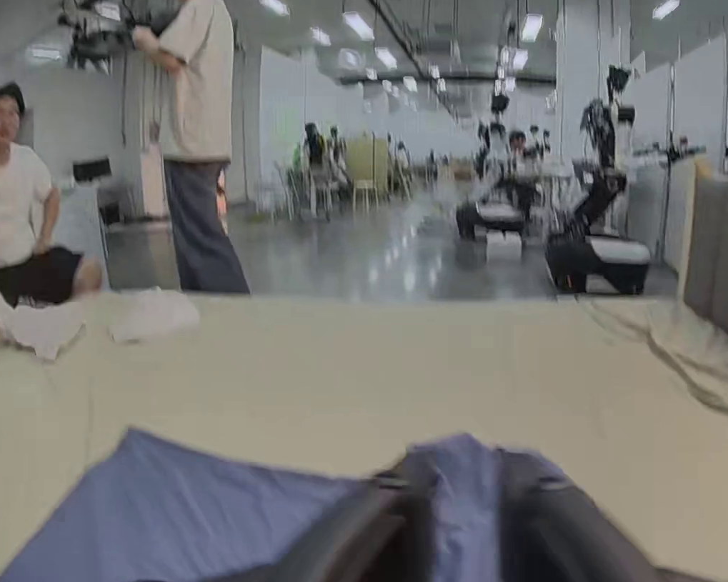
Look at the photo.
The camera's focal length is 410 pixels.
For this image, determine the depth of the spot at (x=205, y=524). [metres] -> 0.40 metres.
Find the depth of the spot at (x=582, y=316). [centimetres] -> It's roughly 84 centimetres from the lens.
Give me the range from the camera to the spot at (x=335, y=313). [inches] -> Depth: 39 inches.
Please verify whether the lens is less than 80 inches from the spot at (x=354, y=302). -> Yes.
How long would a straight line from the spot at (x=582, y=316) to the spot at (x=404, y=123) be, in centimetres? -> Best guess: 675 centimetres.
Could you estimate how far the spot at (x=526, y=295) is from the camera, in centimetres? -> Around 243 centimetres.
